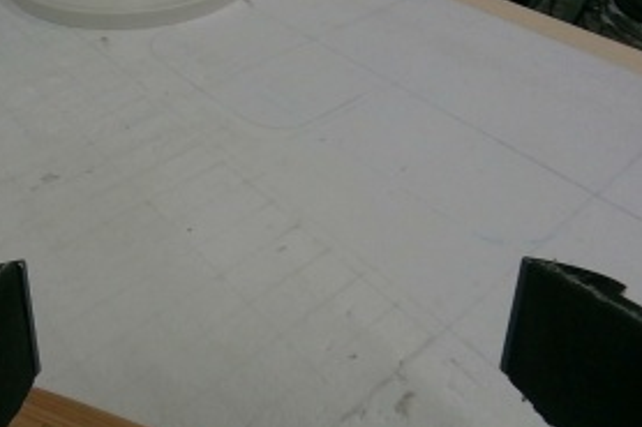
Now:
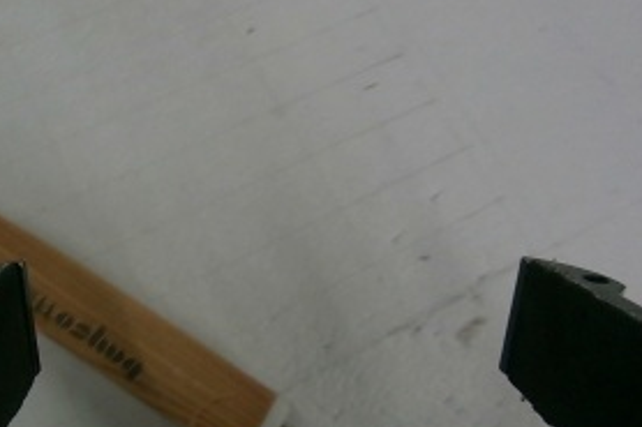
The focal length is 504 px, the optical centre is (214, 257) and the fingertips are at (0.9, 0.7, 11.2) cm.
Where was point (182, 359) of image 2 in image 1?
out of view
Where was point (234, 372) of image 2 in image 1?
out of view
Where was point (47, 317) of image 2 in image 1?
out of view
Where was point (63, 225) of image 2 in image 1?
[69, 387]
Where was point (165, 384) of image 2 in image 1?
out of view
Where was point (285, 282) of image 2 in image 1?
[251, 397]
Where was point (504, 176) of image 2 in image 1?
[394, 288]
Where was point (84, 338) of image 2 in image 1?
out of view
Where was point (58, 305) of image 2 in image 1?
out of view
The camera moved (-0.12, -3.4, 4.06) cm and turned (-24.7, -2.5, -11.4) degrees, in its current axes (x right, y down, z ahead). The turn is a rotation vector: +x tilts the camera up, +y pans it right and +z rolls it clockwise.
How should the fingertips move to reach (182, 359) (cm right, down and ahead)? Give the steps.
In image 1: out of view, so can't triangulate
Estimated depth ≈ 11.9 cm
Right of the camera = (x - centre x) · depth / focal length = (182 - 214) · 11.9 / 504 = -0.8 cm
Down from the camera = (y - centre y) · depth / focal length = (359 - 257) · 11.9 / 504 = 2.4 cm
Offset = (right, down, depth) - fingertips = (-0.8, 2.4, 11.9) - (0.9, 0.7, 11.2) = (-1.7, 1.7, 0.7) cm
Would closing now pinch that exact spot? no
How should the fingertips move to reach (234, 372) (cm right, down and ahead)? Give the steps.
In image 1: out of view, so can't triangulate
Estimated depth ≈ 12.1 cm
Right of the camera = (x - centre x) · depth / focal length = (234 - 214) · 12.1 / 504 = 0.5 cm
Down from the camera = (y - centre y) · depth / focal length = (372 - 257) · 12.1 / 504 = 2.8 cm
Offset = (right, down, depth) - fingertips = (0.5, 2.8, 12.1) - (0.9, 0.7, 11.2) = (-0.4, 2.1, 0.9) cm
Would closing now pinch that exact spot? no
